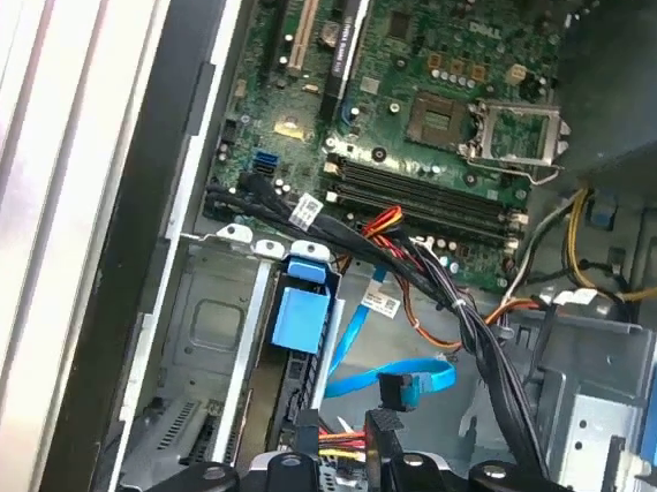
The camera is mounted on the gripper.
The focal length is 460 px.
Compute the depth of the point at (451,161) in camera coordinates. (Unit: metres) Use a full sentence. -> From the lens, the point at (451,161) is about 0.363m away.
distance camera the point at (486,236)
(Unit: metres) Use a full sentence. -> Relative to the camera, the point at (486,236) sits at a depth of 0.342m.
For this image, determine the depth of the point at (346,242). (Unit: metres) Use a full sentence. -> The camera depth at the point at (346,242) is 0.279m.
When you look at this photo, can you tell me which of the two, the point at (529,437) or the point at (54,256), is positioned farther away from the camera that took it? Use a full sentence. -> Comparing how far the point at (529,437) and the point at (54,256) are from the camera, the farther is the point at (54,256).
which is nearer, the point at (642,80) or the point at (451,445)
Use a full sentence. -> Looking at the point at (642,80) and the point at (451,445), what sits nearer the lens is the point at (642,80).
Say how far the point at (486,236) is from the point at (451,161). (Unit: metres) Use a full sentence. -> From the point at (486,236) to the point at (451,161) it is 0.066m.
